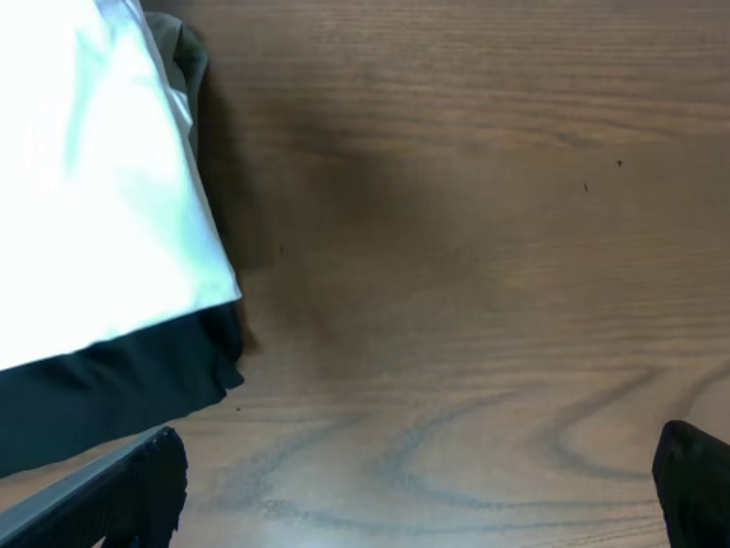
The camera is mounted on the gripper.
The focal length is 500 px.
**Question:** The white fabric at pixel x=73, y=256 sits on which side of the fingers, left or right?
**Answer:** That's left.

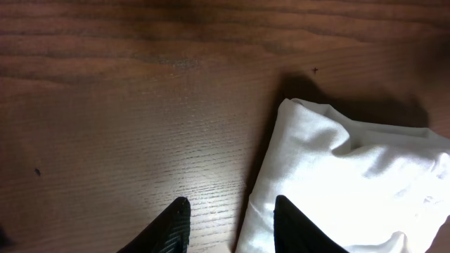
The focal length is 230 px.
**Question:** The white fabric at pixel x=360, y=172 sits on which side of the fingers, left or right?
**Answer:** That's right.

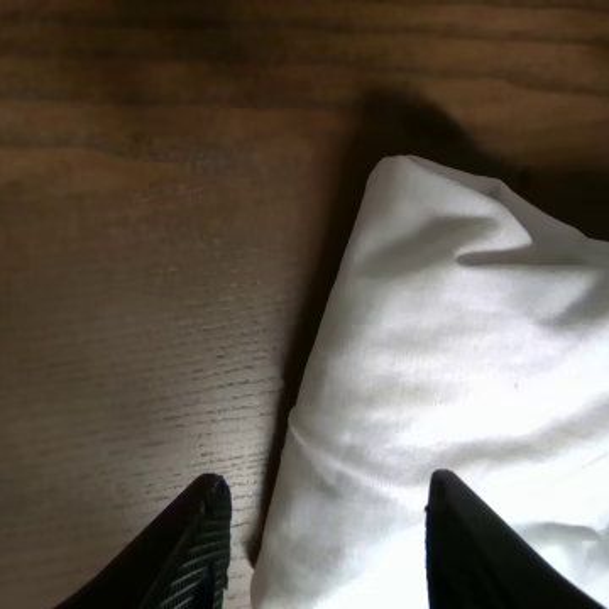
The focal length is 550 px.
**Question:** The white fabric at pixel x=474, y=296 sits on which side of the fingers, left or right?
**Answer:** That's right.

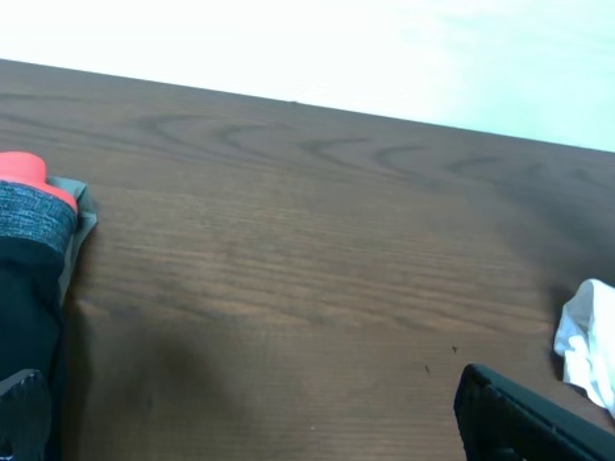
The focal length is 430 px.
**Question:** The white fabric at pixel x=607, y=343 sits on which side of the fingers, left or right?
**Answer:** That's right.

